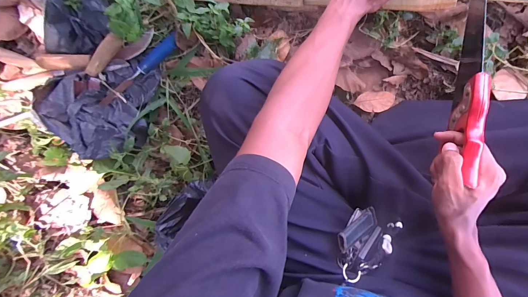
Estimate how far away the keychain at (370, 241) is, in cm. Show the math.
Opposite edges: (390, 222), (349, 284)
True span ≈ 11.2 cm
Span in pixels = sqrt((390 - 349)^2 + (284 - 222)^2) = 74 px
Focal length ≈ 280 px
Distance = focal length * true span / span in pixels = 280 * 11.2 / 74 = 42.4 cm
